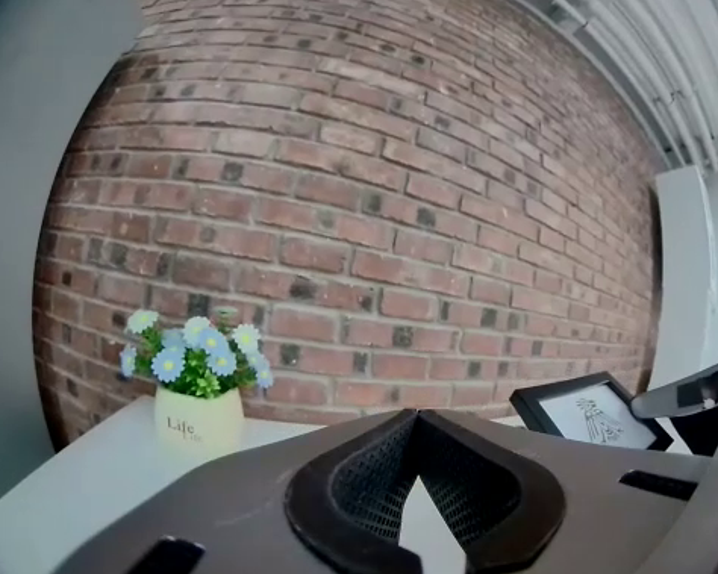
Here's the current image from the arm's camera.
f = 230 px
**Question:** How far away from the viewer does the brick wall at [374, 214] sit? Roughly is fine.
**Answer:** 0.40 m

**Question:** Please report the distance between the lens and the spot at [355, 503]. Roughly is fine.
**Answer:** 0.06 m

